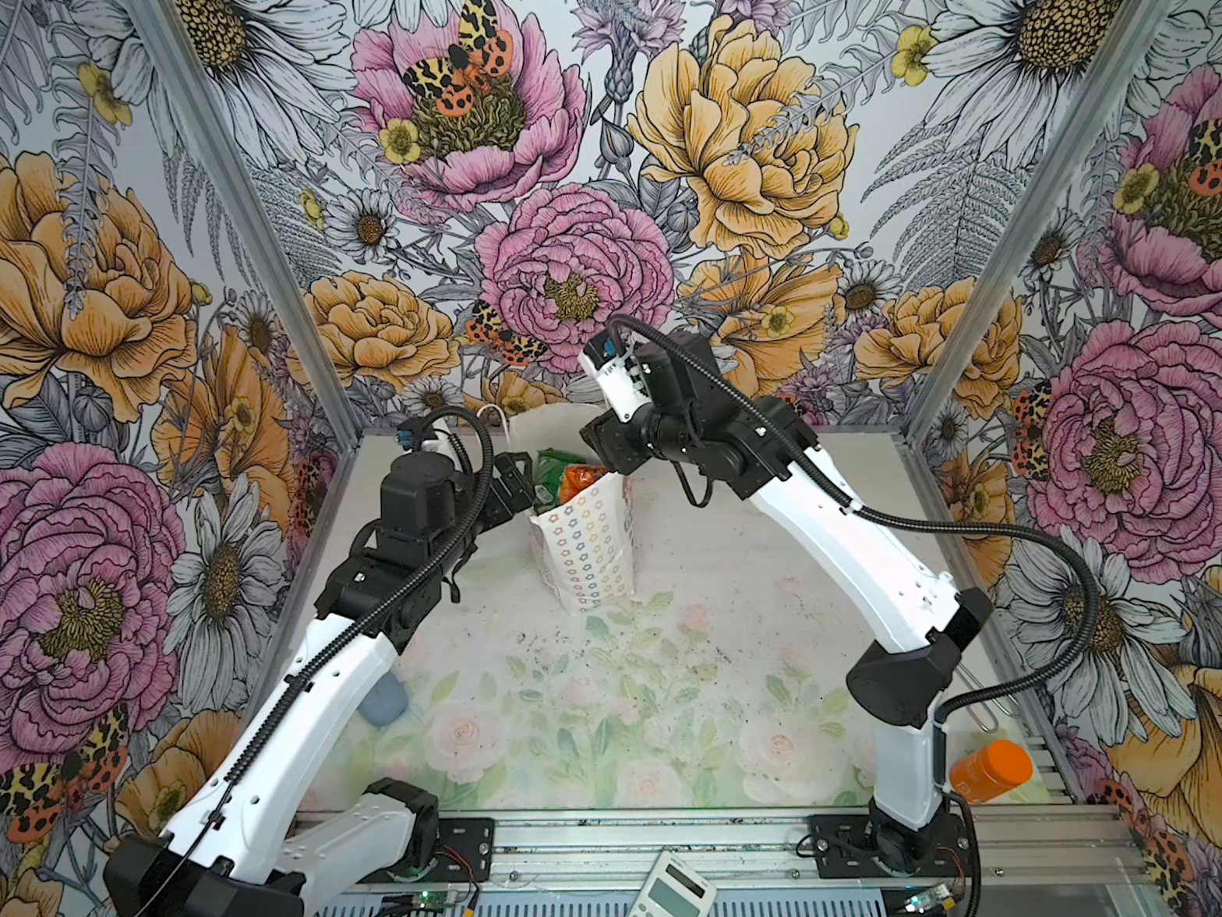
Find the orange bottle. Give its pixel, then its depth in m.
(997, 768), 0.724 m
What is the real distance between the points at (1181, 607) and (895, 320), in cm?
60.5
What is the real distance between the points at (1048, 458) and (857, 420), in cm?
41.4
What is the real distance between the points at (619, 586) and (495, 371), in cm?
50.7
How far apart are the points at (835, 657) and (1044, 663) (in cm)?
32.4
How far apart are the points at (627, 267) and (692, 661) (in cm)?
65.4
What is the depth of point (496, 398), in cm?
121.8
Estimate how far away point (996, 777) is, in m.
0.724
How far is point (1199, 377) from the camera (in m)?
0.678
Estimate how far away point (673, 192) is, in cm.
91.0
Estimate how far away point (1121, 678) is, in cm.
78.1
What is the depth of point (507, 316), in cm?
107.1
